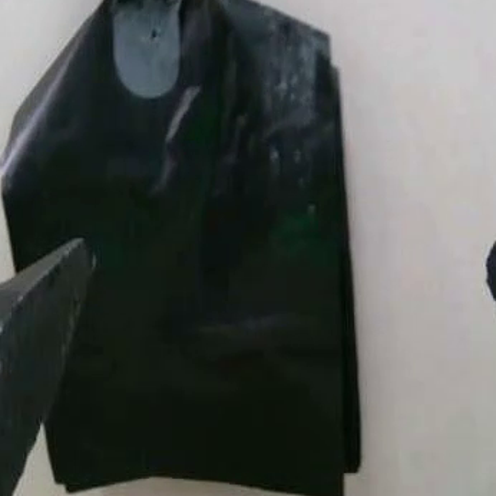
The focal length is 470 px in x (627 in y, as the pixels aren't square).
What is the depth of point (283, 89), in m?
0.379
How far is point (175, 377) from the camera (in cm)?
44.9
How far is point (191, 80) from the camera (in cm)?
38.9
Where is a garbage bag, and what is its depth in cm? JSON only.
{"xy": [175, 142], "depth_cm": 40.1}
